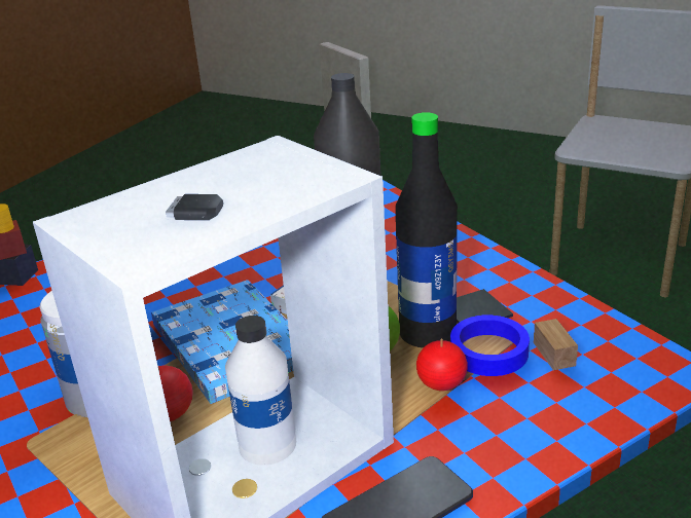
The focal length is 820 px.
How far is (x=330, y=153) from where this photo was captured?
1.073 m

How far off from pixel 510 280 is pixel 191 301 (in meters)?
0.460

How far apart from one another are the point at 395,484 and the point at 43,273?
2.364 feet

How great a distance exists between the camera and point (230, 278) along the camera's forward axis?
1.249m

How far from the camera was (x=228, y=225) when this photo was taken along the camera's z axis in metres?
0.685

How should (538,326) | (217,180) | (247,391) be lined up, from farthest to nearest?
(538,326) → (247,391) → (217,180)

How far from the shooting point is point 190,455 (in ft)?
2.932

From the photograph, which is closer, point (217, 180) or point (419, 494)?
point (217, 180)

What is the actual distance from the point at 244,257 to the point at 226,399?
352 mm

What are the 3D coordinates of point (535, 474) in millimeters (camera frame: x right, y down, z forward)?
(200, 227, 858)

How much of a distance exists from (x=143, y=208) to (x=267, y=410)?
0.250m

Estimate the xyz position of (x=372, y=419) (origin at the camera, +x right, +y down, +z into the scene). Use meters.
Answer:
(0.030, 0.177, 0.899)

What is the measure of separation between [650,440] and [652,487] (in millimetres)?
1228

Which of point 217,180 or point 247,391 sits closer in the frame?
point 217,180

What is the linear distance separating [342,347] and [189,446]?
0.663 ft

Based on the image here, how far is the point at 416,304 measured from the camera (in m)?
1.030

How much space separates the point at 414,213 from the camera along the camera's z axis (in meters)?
0.970

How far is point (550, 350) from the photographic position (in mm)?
1004

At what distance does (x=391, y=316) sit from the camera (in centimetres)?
102.4

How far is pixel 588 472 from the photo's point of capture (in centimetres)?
86.0

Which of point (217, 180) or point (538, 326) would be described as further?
point (538, 326)

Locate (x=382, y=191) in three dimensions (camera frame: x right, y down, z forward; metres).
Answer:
(0.034, -0.062, 0.757)

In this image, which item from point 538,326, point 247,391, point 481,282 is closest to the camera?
point 247,391
